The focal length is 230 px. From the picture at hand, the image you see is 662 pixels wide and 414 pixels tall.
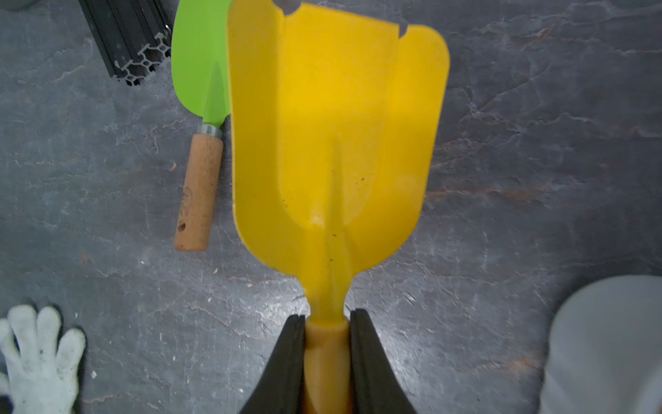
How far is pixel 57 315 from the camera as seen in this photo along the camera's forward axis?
24.4 centimetres

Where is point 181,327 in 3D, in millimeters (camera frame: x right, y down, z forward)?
(-130, 106, 209)

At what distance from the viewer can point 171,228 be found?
0.682ft

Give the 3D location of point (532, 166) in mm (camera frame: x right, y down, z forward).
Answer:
(126, -19, 141)

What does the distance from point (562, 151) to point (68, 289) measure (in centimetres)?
43.9

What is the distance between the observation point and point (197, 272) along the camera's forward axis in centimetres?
20.2

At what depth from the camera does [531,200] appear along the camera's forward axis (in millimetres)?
141

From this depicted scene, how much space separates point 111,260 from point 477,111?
1.095 feet

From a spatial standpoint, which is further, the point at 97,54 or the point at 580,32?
the point at 97,54

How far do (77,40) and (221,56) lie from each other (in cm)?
17.2

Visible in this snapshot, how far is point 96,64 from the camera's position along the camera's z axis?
0.223m

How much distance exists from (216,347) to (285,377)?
0.570 feet

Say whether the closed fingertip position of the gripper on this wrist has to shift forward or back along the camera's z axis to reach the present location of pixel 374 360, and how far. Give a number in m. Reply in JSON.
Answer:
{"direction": "back", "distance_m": 0.024}

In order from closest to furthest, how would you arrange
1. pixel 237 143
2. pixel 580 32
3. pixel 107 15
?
1. pixel 237 143
2. pixel 580 32
3. pixel 107 15

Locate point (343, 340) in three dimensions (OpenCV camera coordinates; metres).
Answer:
(0.006, 0.042, 0.075)

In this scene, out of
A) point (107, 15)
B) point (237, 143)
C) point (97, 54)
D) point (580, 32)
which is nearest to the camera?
point (237, 143)

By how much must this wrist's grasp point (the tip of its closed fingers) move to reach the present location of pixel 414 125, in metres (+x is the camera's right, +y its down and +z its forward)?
(0.034, -0.078, -0.004)

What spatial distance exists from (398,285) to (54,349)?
35.1cm

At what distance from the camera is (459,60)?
148mm

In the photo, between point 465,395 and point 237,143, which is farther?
point 465,395

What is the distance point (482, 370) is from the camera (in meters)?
0.151

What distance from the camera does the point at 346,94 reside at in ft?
0.293

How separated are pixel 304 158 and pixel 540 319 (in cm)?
17.1

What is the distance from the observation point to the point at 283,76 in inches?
3.31

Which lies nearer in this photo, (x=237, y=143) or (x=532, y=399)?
(x=237, y=143)

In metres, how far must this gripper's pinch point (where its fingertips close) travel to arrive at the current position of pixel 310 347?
0.023

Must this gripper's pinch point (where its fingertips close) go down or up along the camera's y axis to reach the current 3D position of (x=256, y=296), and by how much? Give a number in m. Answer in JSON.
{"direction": "down", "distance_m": 0.022}
